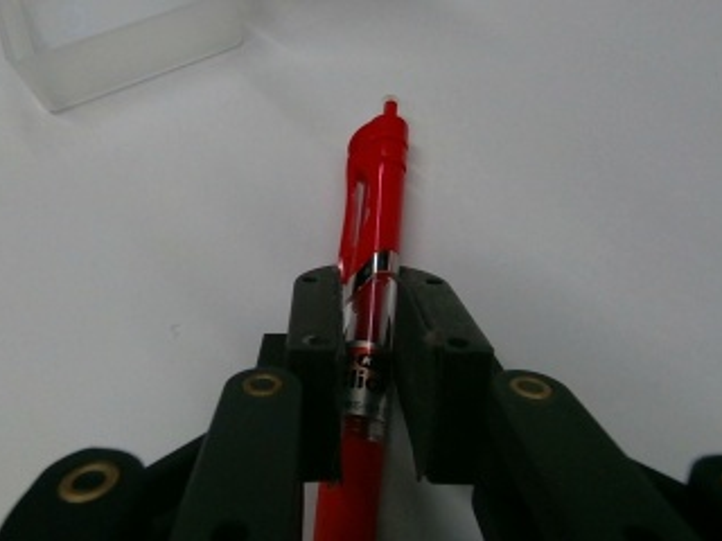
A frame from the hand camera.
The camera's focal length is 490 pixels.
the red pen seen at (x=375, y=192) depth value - 120 mm
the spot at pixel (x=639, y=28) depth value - 169 mm
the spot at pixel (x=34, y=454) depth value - 100 mm
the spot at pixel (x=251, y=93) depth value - 154 mm
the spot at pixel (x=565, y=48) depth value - 164 mm
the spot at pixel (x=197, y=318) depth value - 116 mm
